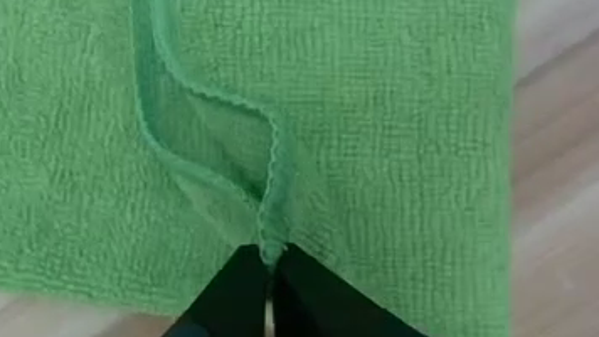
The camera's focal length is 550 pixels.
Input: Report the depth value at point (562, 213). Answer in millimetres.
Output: 153 millimeters.
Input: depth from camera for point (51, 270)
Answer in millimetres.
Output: I'd estimate 123 millimeters.
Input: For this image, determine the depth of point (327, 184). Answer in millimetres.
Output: The depth is 137 millimeters.
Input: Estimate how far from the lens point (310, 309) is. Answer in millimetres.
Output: The depth is 77 millimeters.
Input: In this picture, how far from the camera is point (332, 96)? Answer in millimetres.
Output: 140 millimeters or so.
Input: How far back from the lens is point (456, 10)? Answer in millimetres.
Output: The depth is 146 millimeters.
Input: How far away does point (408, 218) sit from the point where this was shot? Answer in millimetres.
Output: Roughly 141 millimeters from the viewpoint.
